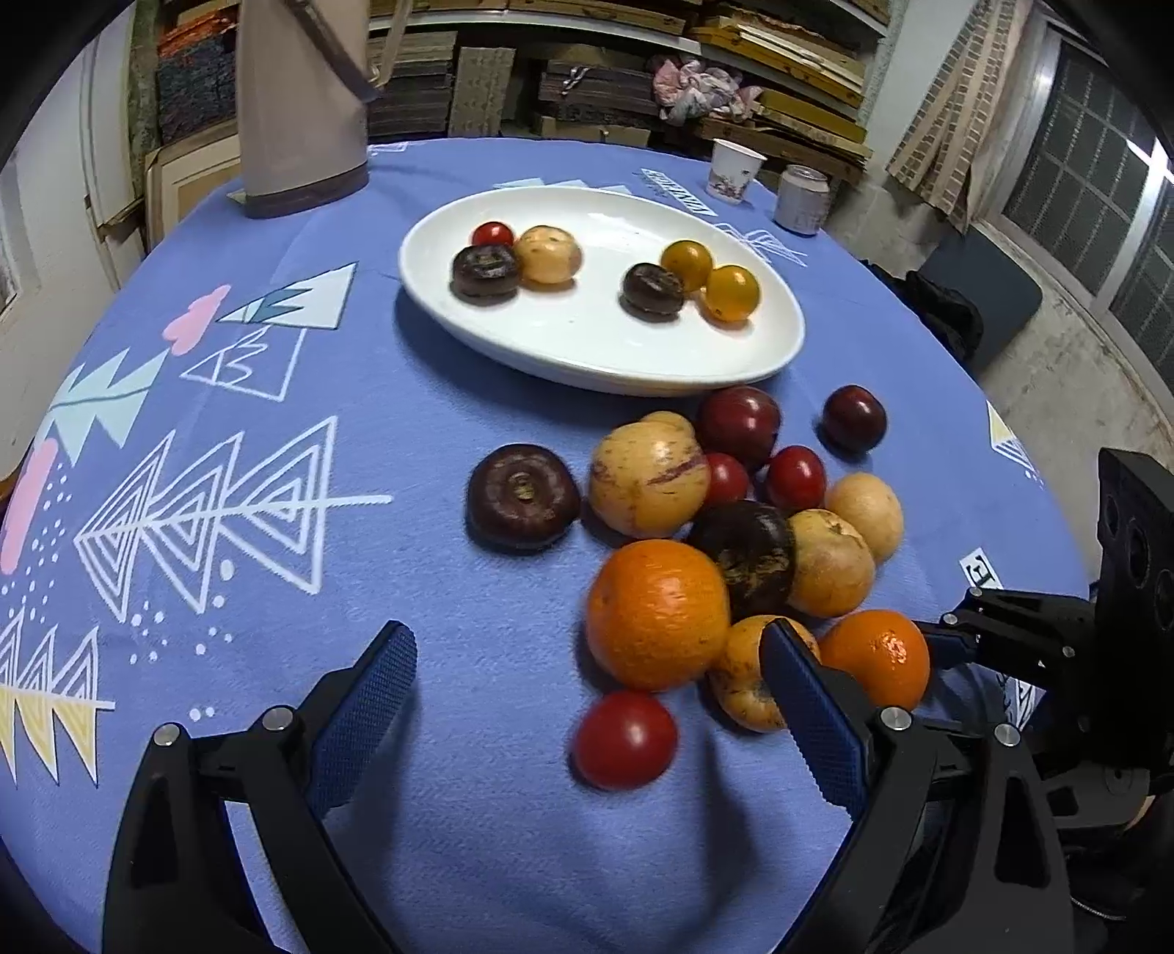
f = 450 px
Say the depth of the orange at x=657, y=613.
Around 4.7 in
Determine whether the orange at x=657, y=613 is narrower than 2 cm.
No
